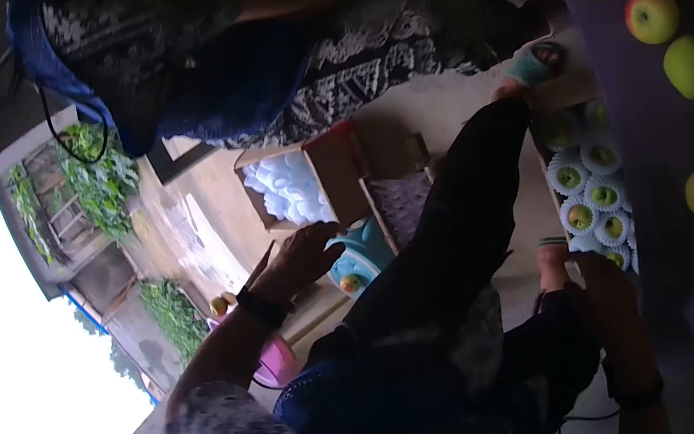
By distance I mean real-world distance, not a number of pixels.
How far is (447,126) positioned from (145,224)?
15.769 feet

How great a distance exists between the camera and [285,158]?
1068 millimetres

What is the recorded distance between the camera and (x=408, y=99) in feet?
2.988

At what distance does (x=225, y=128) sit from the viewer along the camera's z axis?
481 mm

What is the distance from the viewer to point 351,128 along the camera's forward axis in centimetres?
105.1

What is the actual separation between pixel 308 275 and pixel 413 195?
38.4 centimetres

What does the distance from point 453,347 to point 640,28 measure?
1.321ft

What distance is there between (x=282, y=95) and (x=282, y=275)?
0.247 m

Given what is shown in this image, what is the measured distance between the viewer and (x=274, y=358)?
3.616 ft

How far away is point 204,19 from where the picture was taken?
23.3 centimetres

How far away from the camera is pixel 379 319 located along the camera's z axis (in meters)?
0.354

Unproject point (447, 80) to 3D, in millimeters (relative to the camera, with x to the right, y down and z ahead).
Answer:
(269, -377, 828)

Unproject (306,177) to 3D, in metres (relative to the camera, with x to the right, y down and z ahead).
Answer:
(-0.139, -0.133, 1.123)

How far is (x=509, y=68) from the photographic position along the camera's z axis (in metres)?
0.658

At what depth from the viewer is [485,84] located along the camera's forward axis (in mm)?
723

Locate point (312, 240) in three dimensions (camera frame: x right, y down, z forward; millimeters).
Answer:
(-46, 32, 442)
